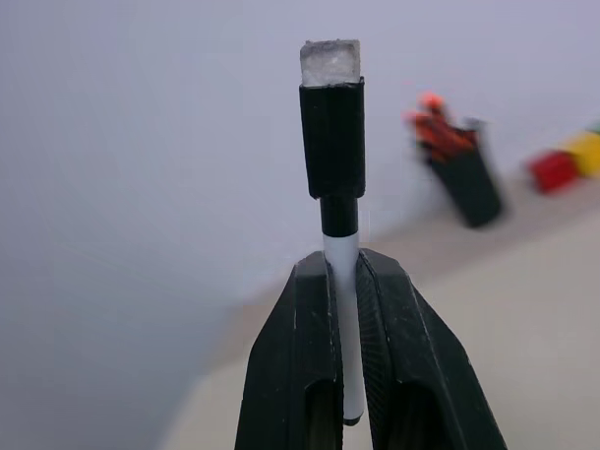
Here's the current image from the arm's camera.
> What depth does the camera see point (354,287) at?
(a) 3.8 inches (b) 2.4 inches
(a)
> Identify whichever of point (193,306) and point (289,334) lies farther from the camera.
(a) point (193,306) (b) point (289,334)
(a)
> How far away from the viewer does point (433,327) sit?
(a) 2.6 inches (b) 1.2 inches (c) 5.8 inches (d) 12.7 inches
(a)
> distance camera point (309,58)
(a) 6.8 inches (b) 14.5 inches (c) 31.1 inches (d) 3.2 inches
(d)
